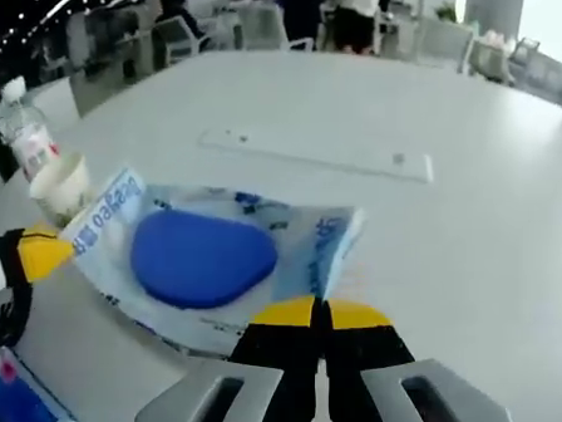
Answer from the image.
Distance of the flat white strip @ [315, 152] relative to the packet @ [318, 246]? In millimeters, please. Approximately 178 millimeters.
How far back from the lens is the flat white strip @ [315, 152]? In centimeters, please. Approximately 30.6 centimeters.
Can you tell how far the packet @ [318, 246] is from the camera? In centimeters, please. Approximately 15.3 centimeters.
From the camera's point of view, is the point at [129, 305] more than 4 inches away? Yes.
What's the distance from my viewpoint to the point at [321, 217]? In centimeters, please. Approximately 16.9 centimeters.
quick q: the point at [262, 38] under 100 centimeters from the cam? No.
